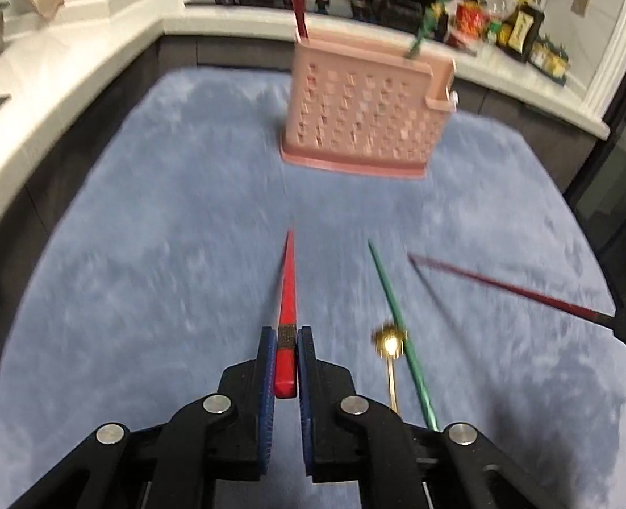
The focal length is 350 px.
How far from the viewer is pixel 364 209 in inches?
14.43

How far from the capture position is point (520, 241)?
1.273 ft

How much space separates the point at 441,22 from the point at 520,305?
0.862 metres

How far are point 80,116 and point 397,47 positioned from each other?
42.1cm

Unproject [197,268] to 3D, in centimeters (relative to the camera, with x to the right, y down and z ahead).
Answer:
(-9.7, 1.2, 28.6)

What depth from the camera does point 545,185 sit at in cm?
49.4

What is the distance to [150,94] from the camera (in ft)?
1.461

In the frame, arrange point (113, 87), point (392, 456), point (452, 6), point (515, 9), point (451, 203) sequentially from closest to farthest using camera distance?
point (392, 456) < point (451, 203) < point (113, 87) < point (515, 9) < point (452, 6)

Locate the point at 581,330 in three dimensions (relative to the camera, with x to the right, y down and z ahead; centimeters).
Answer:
(32.2, 9.1, 31.9)

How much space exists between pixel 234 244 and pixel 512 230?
33.9cm

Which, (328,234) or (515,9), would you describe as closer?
(328,234)

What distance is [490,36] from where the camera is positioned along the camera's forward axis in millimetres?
943

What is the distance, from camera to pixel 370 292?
303mm

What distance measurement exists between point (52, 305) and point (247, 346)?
0.173 metres

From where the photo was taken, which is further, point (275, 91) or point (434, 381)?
point (275, 91)

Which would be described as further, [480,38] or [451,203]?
[480,38]

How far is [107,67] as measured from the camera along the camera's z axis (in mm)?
408

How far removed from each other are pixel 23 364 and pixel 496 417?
393mm

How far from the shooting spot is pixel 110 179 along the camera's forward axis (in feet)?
1.073

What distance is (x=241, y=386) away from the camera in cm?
9.0

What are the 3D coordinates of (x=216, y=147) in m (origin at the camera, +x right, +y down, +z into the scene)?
(-0.113, -0.127, 0.387)

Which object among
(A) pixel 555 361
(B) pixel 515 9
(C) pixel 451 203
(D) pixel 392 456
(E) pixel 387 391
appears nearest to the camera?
(D) pixel 392 456

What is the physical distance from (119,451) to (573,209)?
4.792ft
